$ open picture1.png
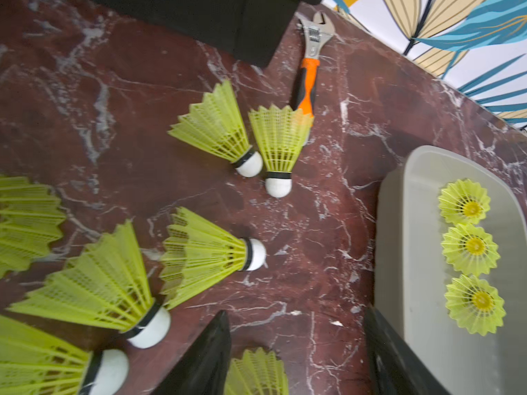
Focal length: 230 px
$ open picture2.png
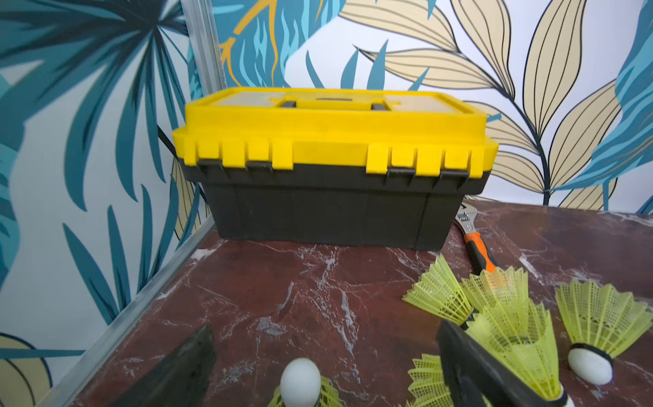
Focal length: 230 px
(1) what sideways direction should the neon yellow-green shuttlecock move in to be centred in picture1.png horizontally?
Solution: left
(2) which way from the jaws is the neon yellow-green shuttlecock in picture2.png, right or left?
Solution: right
